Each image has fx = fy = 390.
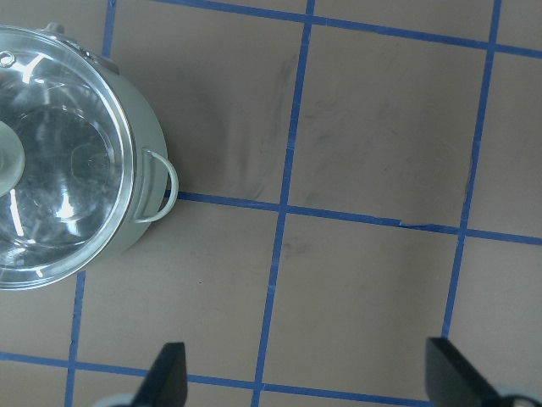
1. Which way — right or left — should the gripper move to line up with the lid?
Left
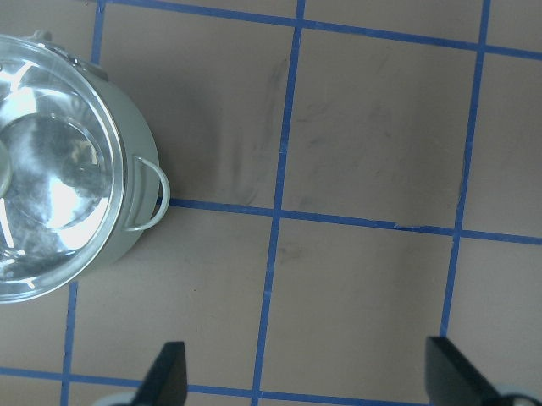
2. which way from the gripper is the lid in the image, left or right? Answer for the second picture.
Left
